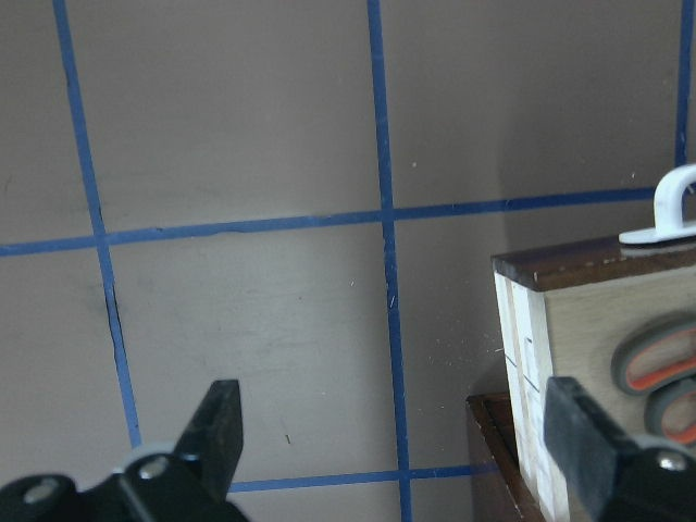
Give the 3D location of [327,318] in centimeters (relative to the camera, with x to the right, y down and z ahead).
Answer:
(-2.4, 4.9, 42.9)

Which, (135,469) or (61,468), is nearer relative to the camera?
(135,469)

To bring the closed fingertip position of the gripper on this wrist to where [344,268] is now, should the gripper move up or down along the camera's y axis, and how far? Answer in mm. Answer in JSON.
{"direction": "up", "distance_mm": 32}

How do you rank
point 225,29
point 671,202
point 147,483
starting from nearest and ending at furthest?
point 147,483
point 671,202
point 225,29

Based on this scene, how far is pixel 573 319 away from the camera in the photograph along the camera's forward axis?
30.9 centimetres

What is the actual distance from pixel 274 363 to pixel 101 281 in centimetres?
15.9

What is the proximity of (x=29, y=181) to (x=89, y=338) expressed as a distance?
0.14 m

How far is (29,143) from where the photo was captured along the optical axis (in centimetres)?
40.2

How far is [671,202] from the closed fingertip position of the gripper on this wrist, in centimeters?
19.1

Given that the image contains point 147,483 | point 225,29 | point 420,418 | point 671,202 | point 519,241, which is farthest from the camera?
point 420,418

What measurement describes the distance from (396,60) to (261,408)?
1.017 feet

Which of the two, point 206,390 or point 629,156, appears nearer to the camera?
point 629,156

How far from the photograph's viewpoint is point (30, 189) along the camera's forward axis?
1.340ft

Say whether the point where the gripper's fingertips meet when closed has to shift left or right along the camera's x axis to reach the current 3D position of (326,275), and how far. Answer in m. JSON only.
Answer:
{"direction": "left", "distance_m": 0.036}

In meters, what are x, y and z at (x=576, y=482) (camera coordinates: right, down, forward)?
(0.053, 0.053, 0.121)

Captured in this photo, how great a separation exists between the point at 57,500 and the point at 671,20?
476mm

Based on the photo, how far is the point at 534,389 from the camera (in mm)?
271

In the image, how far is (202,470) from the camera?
0.358ft

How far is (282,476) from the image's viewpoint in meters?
0.46

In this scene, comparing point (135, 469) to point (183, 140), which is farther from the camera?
point (183, 140)

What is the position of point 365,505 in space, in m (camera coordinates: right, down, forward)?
(0.008, 0.223, 0.461)

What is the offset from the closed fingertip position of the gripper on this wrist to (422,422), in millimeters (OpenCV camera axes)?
(46, 104, 287)

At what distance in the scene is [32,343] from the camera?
1.418ft

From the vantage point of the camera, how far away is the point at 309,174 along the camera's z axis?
407mm

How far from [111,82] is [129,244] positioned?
127 millimetres

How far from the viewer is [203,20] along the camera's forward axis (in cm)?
38.6

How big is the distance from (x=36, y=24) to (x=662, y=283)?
0.48m
